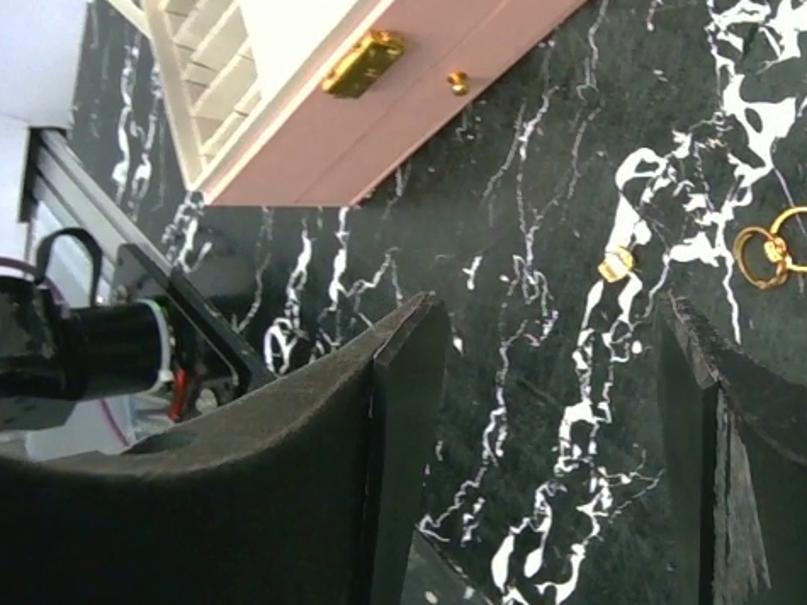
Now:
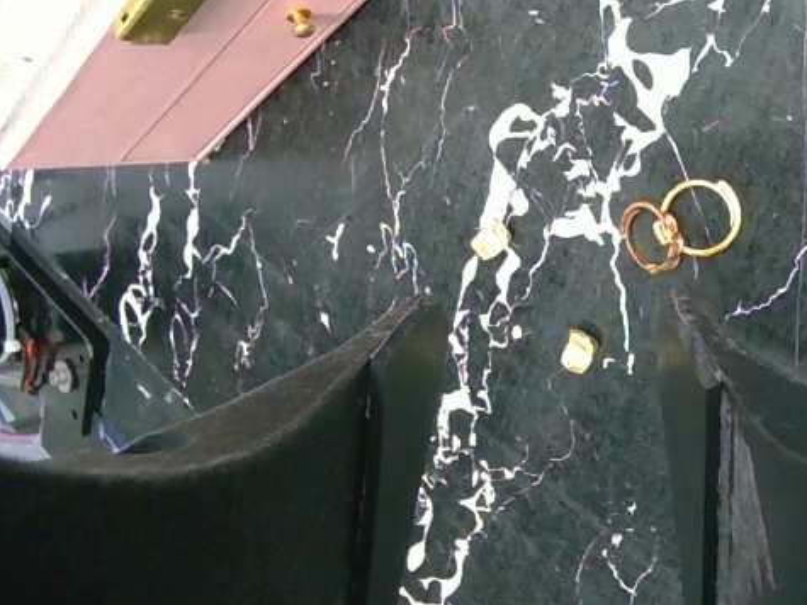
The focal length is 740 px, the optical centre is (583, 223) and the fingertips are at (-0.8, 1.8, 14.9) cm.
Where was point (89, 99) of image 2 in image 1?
[287, 144]
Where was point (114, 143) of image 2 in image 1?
[294, 185]
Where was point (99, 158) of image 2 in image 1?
[278, 199]
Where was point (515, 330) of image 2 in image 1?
[635, 345]
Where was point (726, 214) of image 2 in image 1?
out of view
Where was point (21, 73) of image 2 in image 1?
[235, 124]
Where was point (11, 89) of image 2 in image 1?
[224, 137]
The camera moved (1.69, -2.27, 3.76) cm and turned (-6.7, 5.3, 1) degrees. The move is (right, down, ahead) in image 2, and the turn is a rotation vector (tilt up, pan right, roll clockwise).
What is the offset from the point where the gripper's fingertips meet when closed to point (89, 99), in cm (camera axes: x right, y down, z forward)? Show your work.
Same point in image 1: (287, 144)
Lens distortion: small
Without the rotation = (287, 144) rotated by (6.7, -5.3, -1) degrees = (195, 56)
Parallax in x = 195 − 89 = 106 px
Pixels from centre = 195 − 583 = -388 px
Depth = (focal length × move right − pixels from centre × move ahead) ÷ parallax = (740 × 1.69 − (-388) × 3.76) ÷ 106 = (1250.6 − (-1458.88)) ÷ 106 = 2709.48 ÷ 106 = 25.6 cm
Right of the camera ≈ -17.4 cm
Down from the camera ≈ -4.3 cm
From the fingertips = (right, down, depth) − fingertips = (-17.4, -4.3, 25.6) − (-0.8, 1.8, 14.9) = (-16.6, -6.1, 10.7) cm
Would the fingertips close on that exact spot? no
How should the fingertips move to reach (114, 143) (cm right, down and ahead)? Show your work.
Same point in image 1: (294, 185)
Lens distortion: small
Without the rotation = (294, 185) rotated by (6.7, -5.3, -1) degrees = (206, 100)
Parallax in x = 206 − 114 = 92 px
Pixels from centre = 206 − 583 = -377 px
Depth = (focal length × move right − pixels from centre × move ahead) ÷ parallax = (740 × 1.69 − (-377) × 3.76) ÷ 92 = (1250.6 − (-1417.52)) ÷ 92 = 2668.12 ÷ 92 = 29.0 cm
Right of the camera ≈ -18.6 cm
Down from the camera ≈ -3.2 cm
From the fingertips = (right, down, depth) − fingertips = (-18.6, -3.2, 29.0) − (-0.8, 1.8, 14.9) = (-17.8, -5.0, 14.1) cm
Would the fingertips close on that exact spot? no
